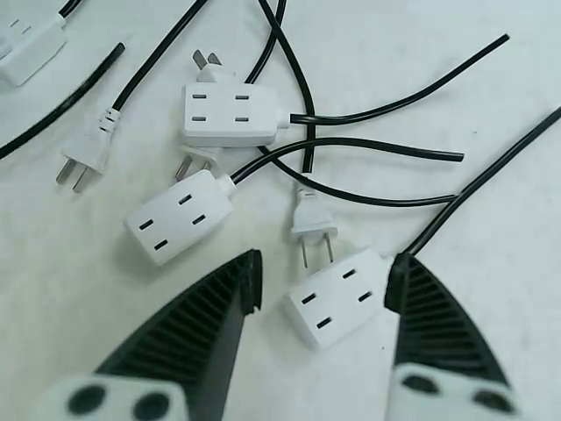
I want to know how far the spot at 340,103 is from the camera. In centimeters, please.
Approximately 23.9 centimeters.
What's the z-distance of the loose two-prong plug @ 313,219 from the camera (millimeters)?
It's about 200 millimeters away.
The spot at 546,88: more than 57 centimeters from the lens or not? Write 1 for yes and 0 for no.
0
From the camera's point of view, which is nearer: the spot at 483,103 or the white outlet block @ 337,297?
Going with the white outlet block @ 337,297.
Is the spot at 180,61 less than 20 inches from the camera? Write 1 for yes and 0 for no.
1
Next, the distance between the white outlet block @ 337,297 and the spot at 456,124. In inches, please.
About 5.0 inches apart.
